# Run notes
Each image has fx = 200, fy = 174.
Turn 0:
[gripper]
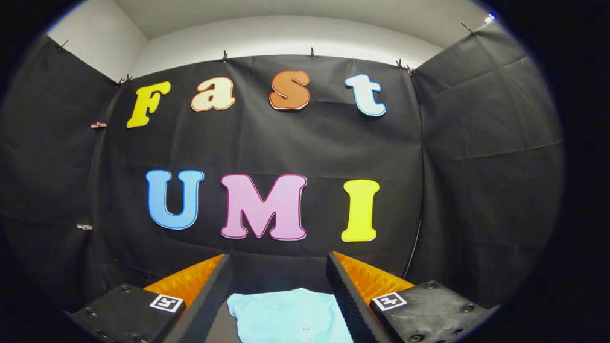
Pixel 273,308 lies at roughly 320 mm from the camera.
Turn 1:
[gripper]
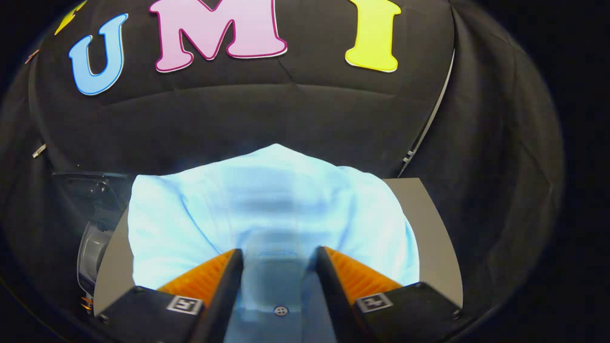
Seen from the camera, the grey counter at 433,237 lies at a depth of 169 mm.
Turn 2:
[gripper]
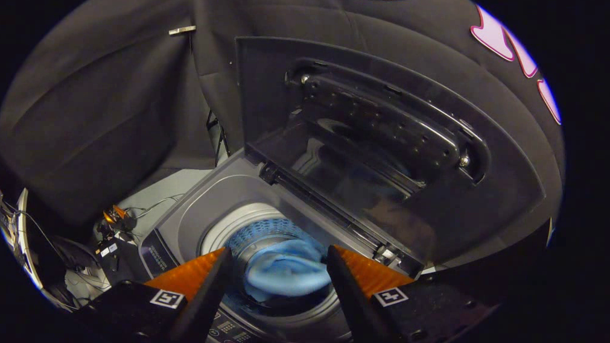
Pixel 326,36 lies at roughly 378 mm from the camera.
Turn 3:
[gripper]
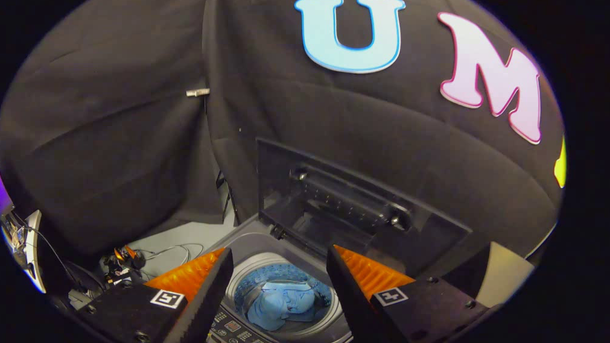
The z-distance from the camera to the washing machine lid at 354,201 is 271 mm.
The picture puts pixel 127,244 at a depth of 836 mm.
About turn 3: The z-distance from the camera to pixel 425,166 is 472 mm.
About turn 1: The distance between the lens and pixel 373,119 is 560 mm.
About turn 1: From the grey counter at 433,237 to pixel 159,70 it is 673 mm.
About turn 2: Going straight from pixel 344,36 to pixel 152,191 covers 1302 mm.
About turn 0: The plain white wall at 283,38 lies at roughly 1073 mm from the camera.
